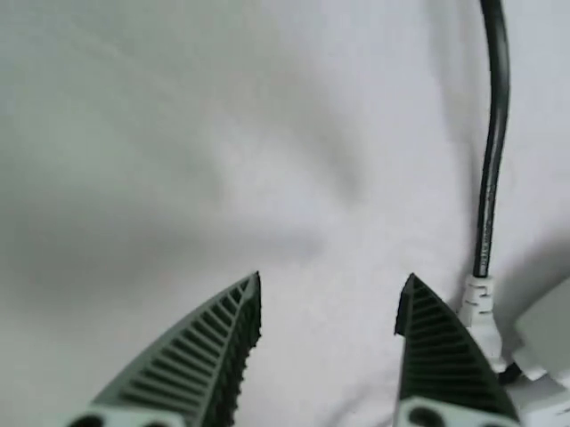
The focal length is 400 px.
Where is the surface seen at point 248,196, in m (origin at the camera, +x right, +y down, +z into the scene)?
(-0.013, -0.006, 0.138)

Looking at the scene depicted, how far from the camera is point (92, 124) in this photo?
129 mm

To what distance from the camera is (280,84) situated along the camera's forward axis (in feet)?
0.408

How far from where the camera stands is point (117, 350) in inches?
6.41

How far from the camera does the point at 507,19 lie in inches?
4.64

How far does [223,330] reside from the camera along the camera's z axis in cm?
10.2

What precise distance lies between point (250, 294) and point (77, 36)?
0.091 m

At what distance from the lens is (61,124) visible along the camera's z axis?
0.422 ft

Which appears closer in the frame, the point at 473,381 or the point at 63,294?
the point at 473,381

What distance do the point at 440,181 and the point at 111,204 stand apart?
0.369 ft

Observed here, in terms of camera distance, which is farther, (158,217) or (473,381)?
(158,217)

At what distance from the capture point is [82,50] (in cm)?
12.1

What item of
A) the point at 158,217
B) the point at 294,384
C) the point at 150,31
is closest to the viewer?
the point at 150,31

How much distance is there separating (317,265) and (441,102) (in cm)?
6.9

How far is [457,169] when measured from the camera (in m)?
0.135

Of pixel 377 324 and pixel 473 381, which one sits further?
pixel 377 324

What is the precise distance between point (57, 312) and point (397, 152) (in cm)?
14.0

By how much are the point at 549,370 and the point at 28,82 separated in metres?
0.195

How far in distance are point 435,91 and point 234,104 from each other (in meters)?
0.062

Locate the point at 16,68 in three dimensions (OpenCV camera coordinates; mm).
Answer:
(-82, -44, 122)

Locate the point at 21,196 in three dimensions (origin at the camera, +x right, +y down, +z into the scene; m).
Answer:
(-0.090, -0.006, 0.138)

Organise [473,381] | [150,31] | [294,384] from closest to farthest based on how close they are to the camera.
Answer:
1. [473,381]
2. [150,31]
3. [294,384]

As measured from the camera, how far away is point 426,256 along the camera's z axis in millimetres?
148
